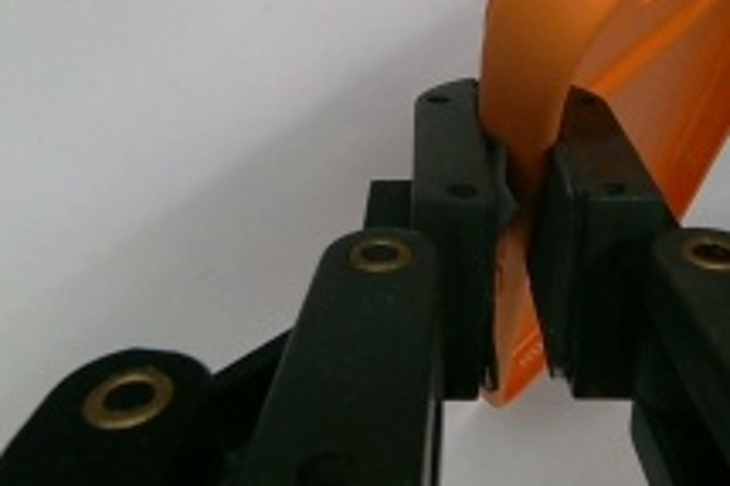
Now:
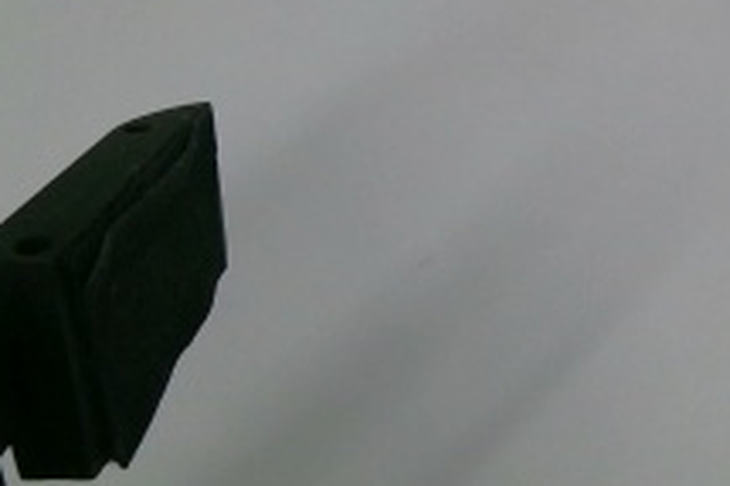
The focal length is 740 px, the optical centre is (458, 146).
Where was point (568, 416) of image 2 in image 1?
hidden
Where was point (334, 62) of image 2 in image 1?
[145, 69]
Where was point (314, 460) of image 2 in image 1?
hidden
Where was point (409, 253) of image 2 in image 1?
[195, 264]
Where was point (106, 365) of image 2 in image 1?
on the gripper
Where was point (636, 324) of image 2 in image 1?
hidden
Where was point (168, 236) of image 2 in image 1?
on the gripper
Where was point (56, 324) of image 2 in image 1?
on the gripper
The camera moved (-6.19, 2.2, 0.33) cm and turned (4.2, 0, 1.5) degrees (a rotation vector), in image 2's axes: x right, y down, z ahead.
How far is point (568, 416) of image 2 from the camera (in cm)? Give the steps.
Same point in image 1: hidden, so can't triangulate
Depth ≈ 19.4 cm
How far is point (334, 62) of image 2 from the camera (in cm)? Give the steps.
Same point in image 1: (145, 69)
Lens distortion: small
Without the rotation = (145, 69) rotated by (-4.2, 0, -1.5) degrees = (145, 132)
Shift in x = 145 - 334 = -189 px
Pixels from centre = 145 - 458 = -313 px
Depth = (focal length × move right - pixels from centre × move ahead) / shift = (740 × (-6.19) - (-313) × 0.33) / (-189) = (-4580.6 - (-103.29)) / (-189) = -4477.31 / (-189) = 23.7 cm
